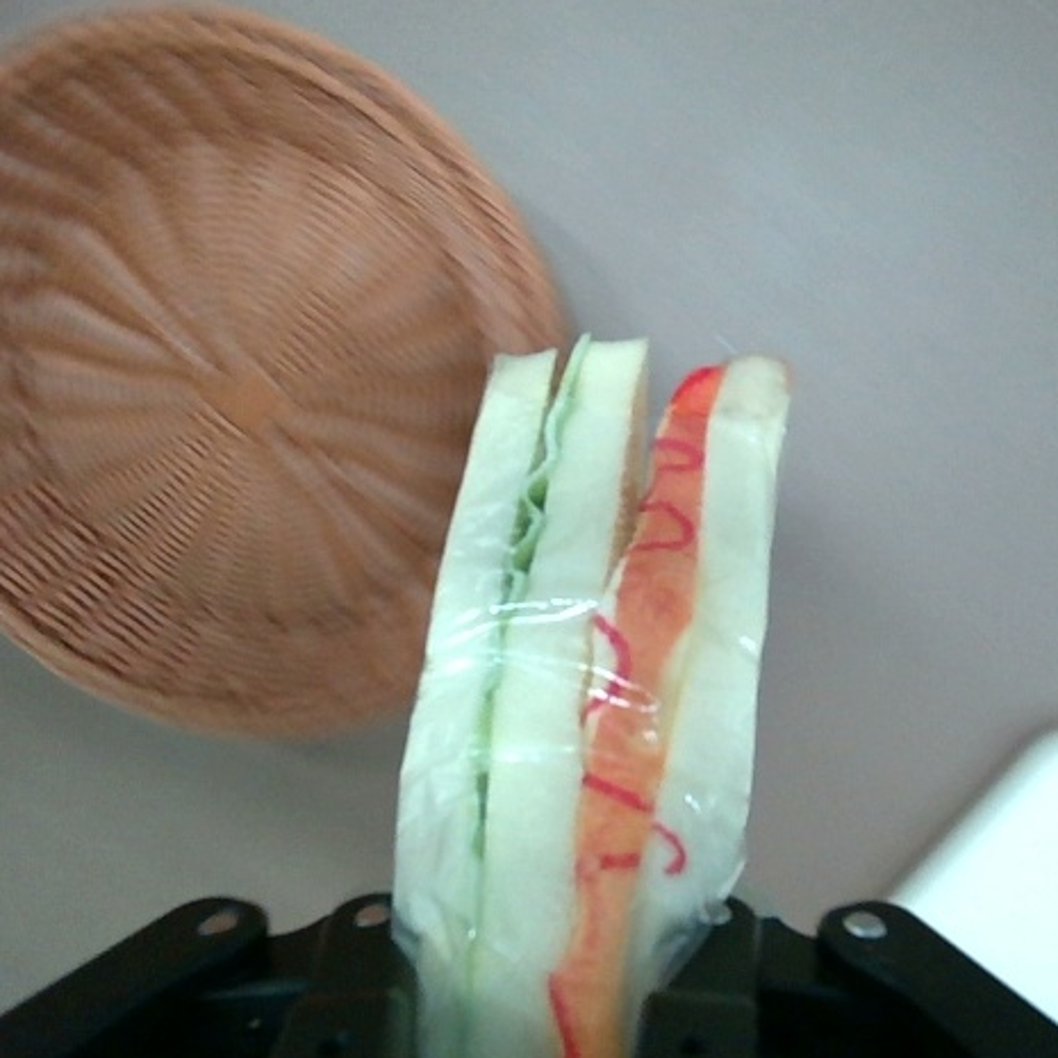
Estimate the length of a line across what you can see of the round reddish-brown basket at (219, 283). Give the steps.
True size ≈ 28.6 cm
Edges: (55, 670), (321, 41)
Apparent size = √((321 - 55)² + (670 - 41)²) = 683 px
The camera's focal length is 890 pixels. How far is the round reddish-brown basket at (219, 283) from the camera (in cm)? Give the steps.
Distance = focal length · true size / apparent size = 890 · 28.6 / 683 = 37.3 cm
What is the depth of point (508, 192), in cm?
37.6
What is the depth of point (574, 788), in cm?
10.3
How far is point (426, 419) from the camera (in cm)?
39.1
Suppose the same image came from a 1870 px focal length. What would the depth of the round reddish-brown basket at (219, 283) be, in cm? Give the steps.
Distance = focal length · true size / apparent size = 1870 · 28.6 / 683 = 78.3 cm
